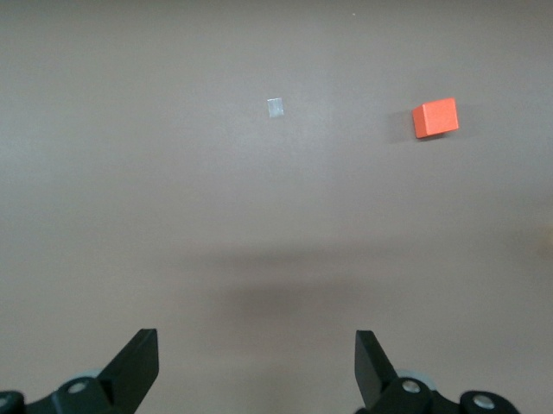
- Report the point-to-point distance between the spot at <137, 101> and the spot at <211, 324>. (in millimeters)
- 416mm
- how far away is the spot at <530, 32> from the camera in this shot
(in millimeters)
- 535mm
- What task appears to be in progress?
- Possibly picking up a block.
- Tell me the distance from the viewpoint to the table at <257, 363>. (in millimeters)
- 615mm
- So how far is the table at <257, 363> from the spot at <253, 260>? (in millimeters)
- 195mm
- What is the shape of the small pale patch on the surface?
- The pale patch is roughly square.
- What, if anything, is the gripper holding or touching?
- Nothing.
